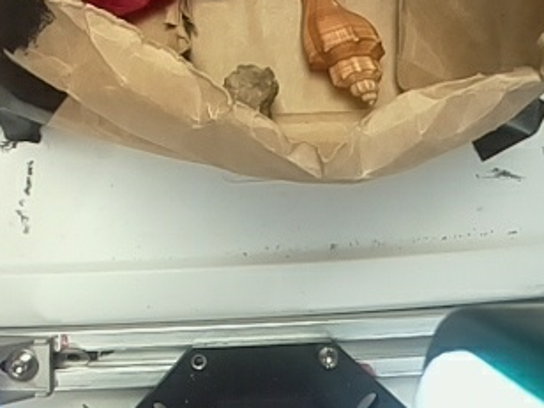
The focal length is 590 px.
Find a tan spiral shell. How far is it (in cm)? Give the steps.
Position in the image: (341, 41)
Edges: (306, 51), (348, 11)
Span in pixels = √((348 - 306)² + (51 - 11)²) = 58 px
True span ≈ 2.6 cm
Depth = focal length · true span / span in pixels = 590 · 2.6 / 58 = 26.4 cm
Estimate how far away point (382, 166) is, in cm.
16.8
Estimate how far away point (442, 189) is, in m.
0.28
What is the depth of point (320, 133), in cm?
28.6
